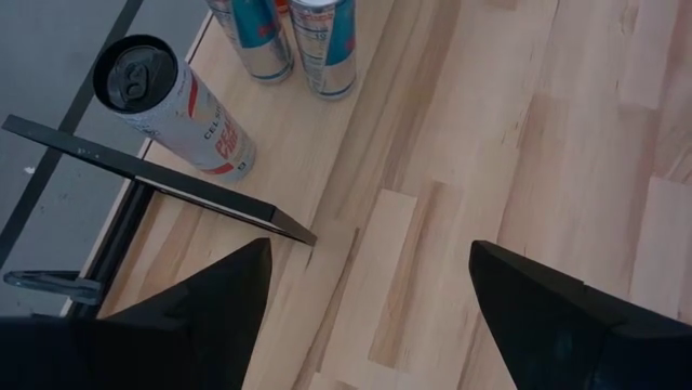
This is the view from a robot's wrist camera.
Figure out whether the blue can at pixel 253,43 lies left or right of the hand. Left.
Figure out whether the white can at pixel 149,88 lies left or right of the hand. Left.
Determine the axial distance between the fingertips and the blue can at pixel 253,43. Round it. About 24 cm.
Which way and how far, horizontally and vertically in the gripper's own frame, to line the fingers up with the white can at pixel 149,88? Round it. Left 13 cm and up 5 cm.
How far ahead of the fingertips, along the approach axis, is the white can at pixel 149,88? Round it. About 13 cm.
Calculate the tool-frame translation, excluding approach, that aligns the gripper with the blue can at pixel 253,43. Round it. Left 10 cm and up 8 cm.
